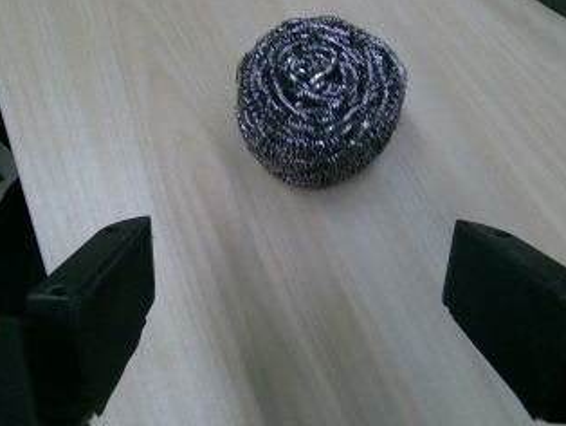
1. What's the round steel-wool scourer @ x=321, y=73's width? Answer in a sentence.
The true width of the round steel-wool scourer @ x=321, y=73 is 2.3 inches.
